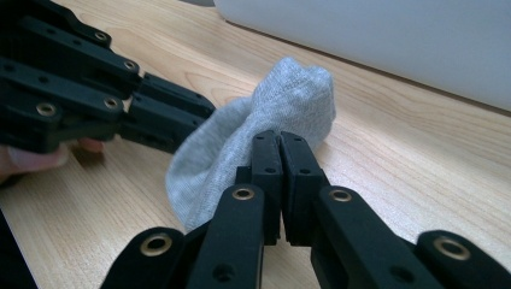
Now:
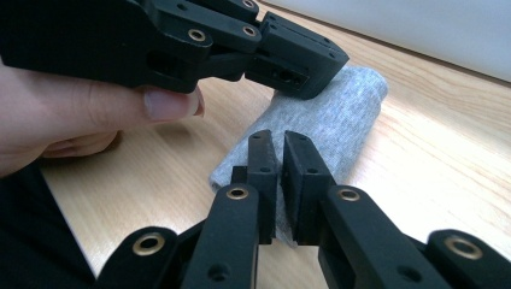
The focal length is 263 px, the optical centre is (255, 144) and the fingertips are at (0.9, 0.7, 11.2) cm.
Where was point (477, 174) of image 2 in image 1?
[436, 192]
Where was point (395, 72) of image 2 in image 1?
[359, 91]
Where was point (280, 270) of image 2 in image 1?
out of view
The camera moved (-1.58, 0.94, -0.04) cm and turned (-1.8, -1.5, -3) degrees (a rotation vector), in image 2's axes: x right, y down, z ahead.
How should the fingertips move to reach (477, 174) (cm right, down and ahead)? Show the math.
Match in image 1: (436, 192)
Lens distortion: small
With the camera's turn undone = (436, 192) rotated by (1.8, 1.5, 3) degrees = (443, 194)
Shift in x = 443 - 477 = -34 px
Pixels from centre = 443 - 255 = 188 px
Depth = (focal length * move right - pixels from centre * move ahead) / shift = (263 * (-1.58) - 188 * (-0.04)) / (-34) = (-415.54 - (-7.52)) / (-34) = -408.02 / (-34) = 12.0 cm
Right of the camera ≈ 10.3 cm
Down from the camera ≈ 1.4 cm
From the fingertips = (right, down, depth) - fingertips = (10.3, 1.4, 12.0) - (0.9, 0.7, 11.2) = (9.4, 0.7, 0.8) cm
Between the fingers? no
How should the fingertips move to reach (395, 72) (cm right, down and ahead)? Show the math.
Match in image 1: (359, 91)
Lens distortion: small
With the camera's turn undone = (359, 91) rotated by (1.8, 1.5, 3) degrees = (371, 88)
Shift in x = 371 - 395 = -24 px
Pixels from centre = 371 - 255 = 116 px
Depth = (focal length * move right - pixels from centre * move ahead) / shift = (263 * (-1.58) - 116 * (-0.04)) / (-24) = (-415.54 - (-4.64)) / (-24) = -410.9 / (-24) = 17.1 cm
Right of the camera = (x - centre x) * depth / focal length = (395 - 255) * 17.1 / 263 = 9.1 cm
Down from the camera = (y - centre y) * depth / focal length = (72 - 144) * 17.1 / 263 = -4.7 cm
From the fingertips = (right, down, depth) - fingertips = (9.1, -4.7, 17.1) - (0.9, 0.7, 11.2) = (8.2, -5.4, 5.9) cm
Between the fingers? no
